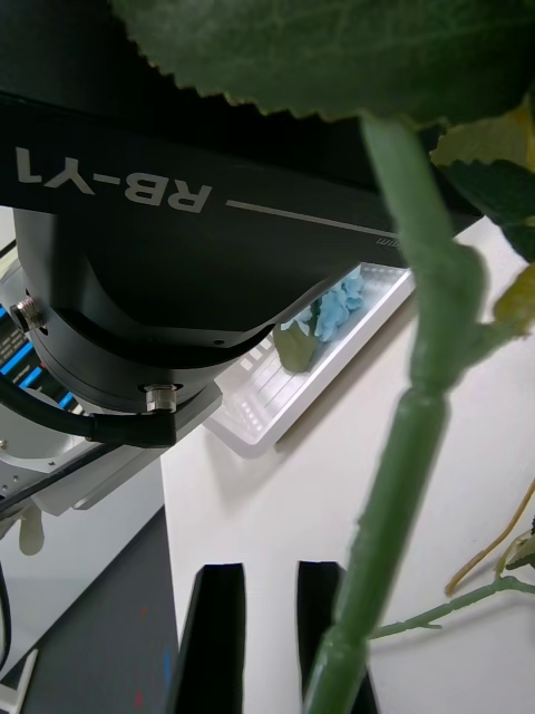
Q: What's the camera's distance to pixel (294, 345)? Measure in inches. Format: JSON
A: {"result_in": 25.5}
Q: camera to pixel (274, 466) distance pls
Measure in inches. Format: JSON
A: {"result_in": 21.7}
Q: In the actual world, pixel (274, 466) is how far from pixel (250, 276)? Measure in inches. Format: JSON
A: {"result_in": 18.8}
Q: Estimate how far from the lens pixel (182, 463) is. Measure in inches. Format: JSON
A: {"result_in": 30.9}
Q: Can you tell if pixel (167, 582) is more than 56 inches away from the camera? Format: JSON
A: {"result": true}
